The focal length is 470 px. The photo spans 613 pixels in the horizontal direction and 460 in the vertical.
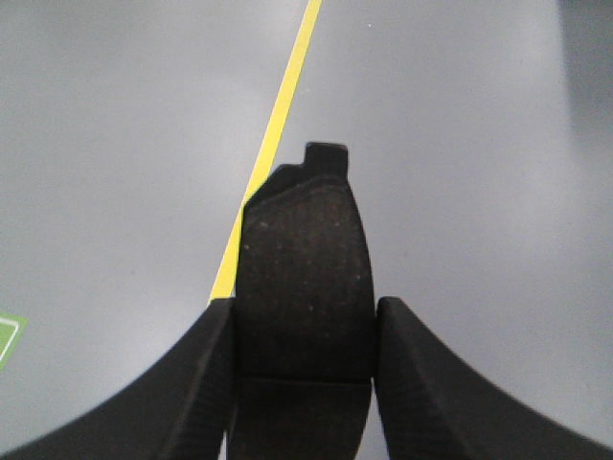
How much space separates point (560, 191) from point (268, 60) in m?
1.081

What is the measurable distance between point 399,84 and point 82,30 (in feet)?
4.105

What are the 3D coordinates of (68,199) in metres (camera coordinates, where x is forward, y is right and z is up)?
(1.411, -0.702, 0.048)

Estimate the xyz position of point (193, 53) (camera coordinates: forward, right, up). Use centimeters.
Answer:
(178.9, -42.2, 61.2)

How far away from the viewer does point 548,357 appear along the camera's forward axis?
1143 millimetres

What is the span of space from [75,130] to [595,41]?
6.290 ft

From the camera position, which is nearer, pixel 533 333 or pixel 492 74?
pixel 533 333

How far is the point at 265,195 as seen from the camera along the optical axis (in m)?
0.128

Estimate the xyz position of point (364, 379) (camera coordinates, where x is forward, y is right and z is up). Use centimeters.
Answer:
(11.9, 1.5, -4.1)

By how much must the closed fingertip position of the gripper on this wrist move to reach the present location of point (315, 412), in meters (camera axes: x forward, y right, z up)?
(0.001, 0.002, -0.020)

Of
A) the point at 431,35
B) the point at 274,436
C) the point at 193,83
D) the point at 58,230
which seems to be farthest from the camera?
the point at 431,35

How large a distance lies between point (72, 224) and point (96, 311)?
0.299 meters

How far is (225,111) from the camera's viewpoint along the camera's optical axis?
5.295ft

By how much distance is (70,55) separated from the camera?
1792 millimetres

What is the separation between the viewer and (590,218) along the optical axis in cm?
137.0

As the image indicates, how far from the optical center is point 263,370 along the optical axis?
0.117 m

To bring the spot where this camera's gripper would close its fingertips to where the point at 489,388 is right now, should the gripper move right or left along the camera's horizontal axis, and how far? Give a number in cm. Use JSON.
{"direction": "right", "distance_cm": 3.1}

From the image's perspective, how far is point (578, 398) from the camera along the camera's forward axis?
1.090m

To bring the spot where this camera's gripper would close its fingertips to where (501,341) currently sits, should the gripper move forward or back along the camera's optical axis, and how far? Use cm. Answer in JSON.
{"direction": "forward", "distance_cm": 104.5}

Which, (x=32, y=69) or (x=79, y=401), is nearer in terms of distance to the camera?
(x=79, y=401)

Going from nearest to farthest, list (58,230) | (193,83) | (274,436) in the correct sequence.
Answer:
(274,436)
(58,230)
(193,83)

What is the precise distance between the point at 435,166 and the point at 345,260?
142.2 centimetres

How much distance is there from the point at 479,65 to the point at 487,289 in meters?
0.911

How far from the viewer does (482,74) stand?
5.632 ft

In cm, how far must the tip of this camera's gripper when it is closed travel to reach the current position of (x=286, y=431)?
2.6

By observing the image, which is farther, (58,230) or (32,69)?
(32,69)

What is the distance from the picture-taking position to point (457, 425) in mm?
68
